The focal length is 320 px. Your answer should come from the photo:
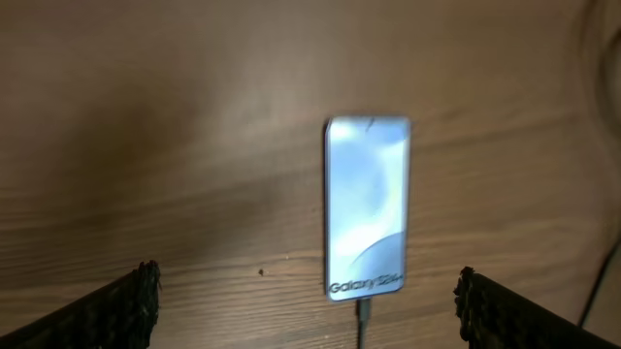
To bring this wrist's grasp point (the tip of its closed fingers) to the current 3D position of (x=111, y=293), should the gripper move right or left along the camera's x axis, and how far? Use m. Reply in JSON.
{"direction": "left", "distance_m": 0.048}

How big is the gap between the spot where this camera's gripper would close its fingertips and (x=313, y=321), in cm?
20.8

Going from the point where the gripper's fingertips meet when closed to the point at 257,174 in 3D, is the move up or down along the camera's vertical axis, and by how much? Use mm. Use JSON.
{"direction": "up", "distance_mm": 34}

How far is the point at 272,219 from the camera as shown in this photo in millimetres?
257

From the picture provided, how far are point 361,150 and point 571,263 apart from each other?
313mm

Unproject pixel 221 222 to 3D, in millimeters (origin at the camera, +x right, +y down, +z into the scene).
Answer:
(-70, 37, 246)

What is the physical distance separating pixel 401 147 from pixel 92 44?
0.241 m

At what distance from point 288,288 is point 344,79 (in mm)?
182

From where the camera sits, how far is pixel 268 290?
26.3 cm

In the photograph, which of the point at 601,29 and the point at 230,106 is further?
the point at 601,29

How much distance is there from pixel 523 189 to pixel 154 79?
0.364 metres

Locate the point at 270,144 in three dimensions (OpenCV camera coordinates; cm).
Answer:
(-3.3, -2.4, 24.9)

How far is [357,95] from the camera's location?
10.46 inches

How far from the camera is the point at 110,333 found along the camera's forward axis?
0.077 meters

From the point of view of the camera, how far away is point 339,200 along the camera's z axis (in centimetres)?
26.3

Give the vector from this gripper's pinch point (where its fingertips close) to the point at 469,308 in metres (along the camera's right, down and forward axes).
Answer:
(0.048, 0.006, -0.002)

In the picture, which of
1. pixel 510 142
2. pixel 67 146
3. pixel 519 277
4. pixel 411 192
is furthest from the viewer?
pixel 519 277

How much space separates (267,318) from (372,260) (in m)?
0.103

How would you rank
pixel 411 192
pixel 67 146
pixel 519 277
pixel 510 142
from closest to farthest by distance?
1. pixel 67 146
2. pixel 411 192
3. pixel 510 142
4. pixel 519 277

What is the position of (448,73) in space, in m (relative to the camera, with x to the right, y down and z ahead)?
(0.126, -0.094, 0.289)

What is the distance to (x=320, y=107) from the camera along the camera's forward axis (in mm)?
258

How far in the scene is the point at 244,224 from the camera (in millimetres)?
251

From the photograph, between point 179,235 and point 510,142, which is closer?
point 179,235

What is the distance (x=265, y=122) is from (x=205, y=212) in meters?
0.083

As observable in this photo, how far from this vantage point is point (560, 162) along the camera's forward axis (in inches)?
13.55

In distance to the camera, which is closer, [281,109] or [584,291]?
[281,109]

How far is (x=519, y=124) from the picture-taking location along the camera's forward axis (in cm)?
32.1
